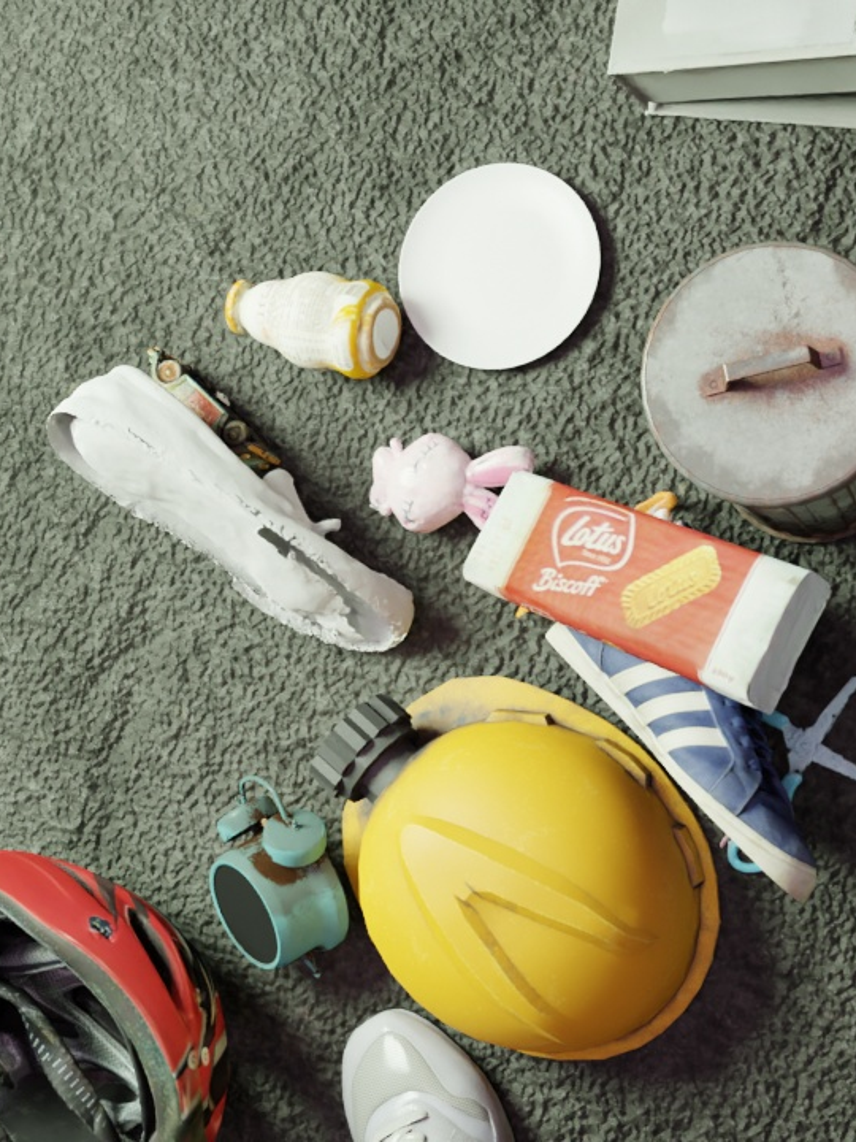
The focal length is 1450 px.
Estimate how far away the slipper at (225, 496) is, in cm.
90.1
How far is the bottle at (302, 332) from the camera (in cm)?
93.6
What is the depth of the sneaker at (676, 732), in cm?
82.4
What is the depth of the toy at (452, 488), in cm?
91.3
